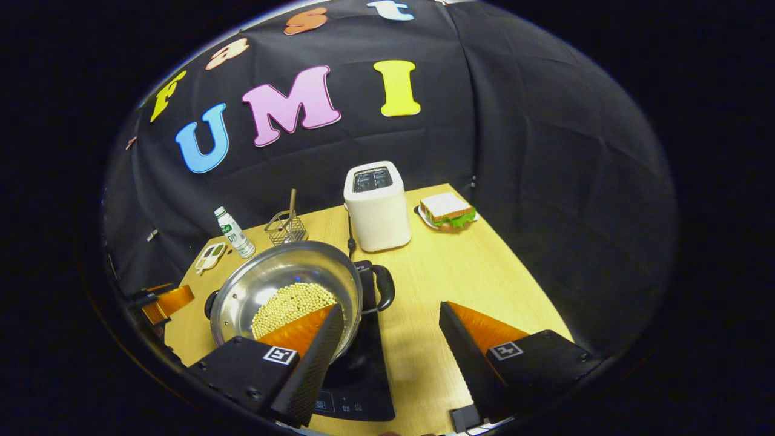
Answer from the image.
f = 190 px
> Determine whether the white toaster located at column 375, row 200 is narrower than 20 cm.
Yes.
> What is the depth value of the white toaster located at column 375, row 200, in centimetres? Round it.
Estimated at 38 cm.
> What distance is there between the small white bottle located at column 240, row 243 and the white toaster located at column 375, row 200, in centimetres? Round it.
About 49 cm apart.
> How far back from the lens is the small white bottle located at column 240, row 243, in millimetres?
It's about 494 mm away.
